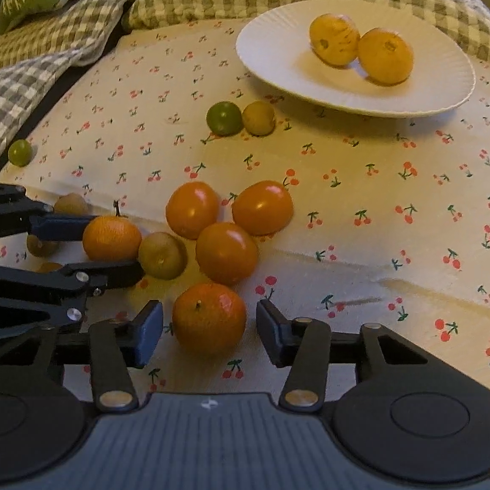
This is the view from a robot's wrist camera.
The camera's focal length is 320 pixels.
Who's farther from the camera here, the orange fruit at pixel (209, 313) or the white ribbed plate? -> The white ribbed plate.
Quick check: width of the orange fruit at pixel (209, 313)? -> About 3.3 cm.
